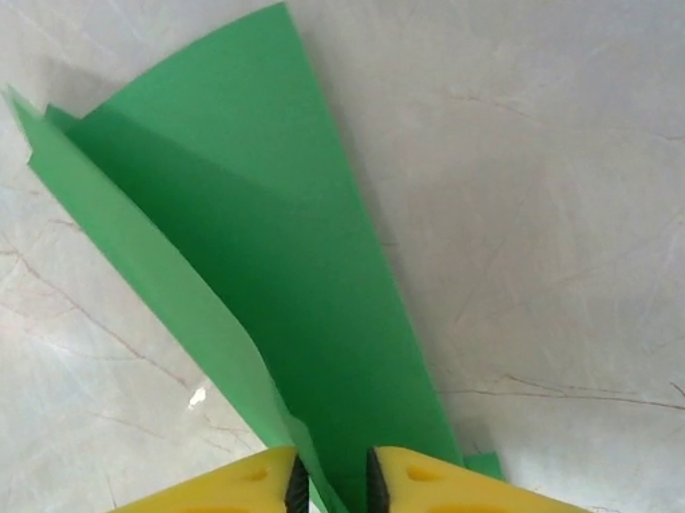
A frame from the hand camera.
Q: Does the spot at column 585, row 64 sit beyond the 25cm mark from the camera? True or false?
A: false
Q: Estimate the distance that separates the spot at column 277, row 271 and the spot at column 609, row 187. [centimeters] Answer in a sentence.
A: The distance from the spot at column 277, row 271 to the spot at column 609, row 187 is 7.1cm.
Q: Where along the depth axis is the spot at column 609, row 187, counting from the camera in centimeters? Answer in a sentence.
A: In camera coordinates, the spot at column 609, row 187 has a depth of 10.6cm.
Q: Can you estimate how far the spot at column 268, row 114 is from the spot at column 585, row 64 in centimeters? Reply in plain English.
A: Straight-line distance, the spot at column 585, row 64 to the spot at column 268, row 114: 6.5cm.
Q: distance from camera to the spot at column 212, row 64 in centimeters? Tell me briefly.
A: The spot at column 212, row 64 sits 11.9cm from the camera.
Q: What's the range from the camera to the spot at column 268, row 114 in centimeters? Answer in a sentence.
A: The picture puts the spot at column 268, row 114 at a depth of 11.6cm.
